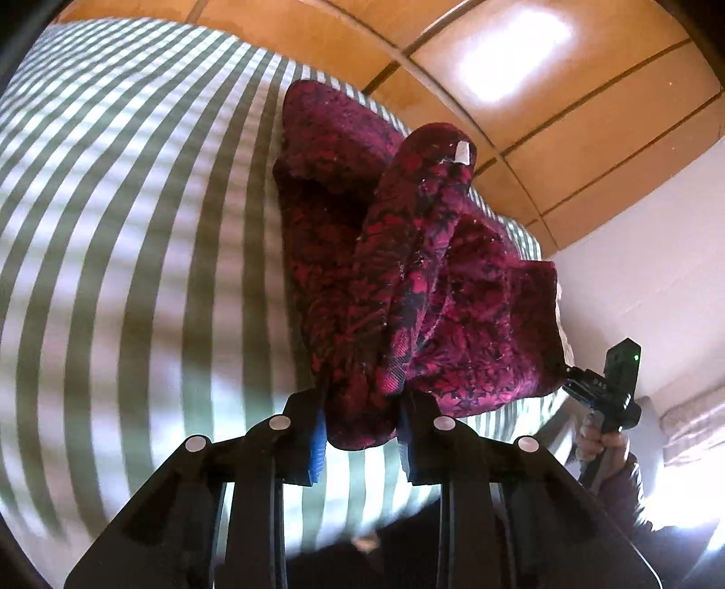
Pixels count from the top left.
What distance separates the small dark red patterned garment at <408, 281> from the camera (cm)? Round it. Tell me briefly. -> The small dark red patterned garment at <408, 281> sits about 10 cm away.
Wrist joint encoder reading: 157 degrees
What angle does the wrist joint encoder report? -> 157 degrees
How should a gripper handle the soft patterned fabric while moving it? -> Grip it firmly and lift slowly, without snagging.
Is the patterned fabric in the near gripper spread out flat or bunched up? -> It is bunched up where the gripper holds it.
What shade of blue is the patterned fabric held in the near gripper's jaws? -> It's dark red, not blue.
